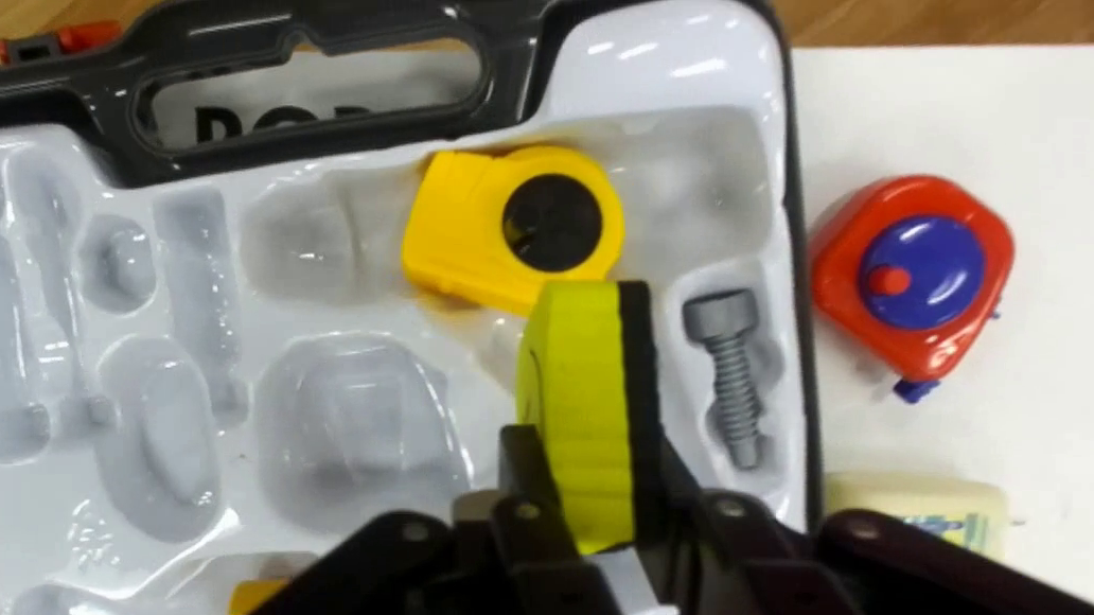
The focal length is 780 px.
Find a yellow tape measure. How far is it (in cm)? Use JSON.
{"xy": [466, 226], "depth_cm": 22.9}
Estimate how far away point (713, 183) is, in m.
0.235
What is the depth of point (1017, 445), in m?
0.283
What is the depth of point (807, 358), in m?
0.242
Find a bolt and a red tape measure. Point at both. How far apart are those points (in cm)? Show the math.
Bolt: at (733, 369), depth ≈ 22.7 cm
Red tape measure: at (953, 244), depth ≈ 23.9 cm
Difference in the image plane ≈ 8.2 cm
Depth difference = 23.9 − 22.7 = 1.2 cm
Straight-line distance = √(difference in the image plane² + depth difference²) = √(8.2² + 1.2²) = 8.3 cm
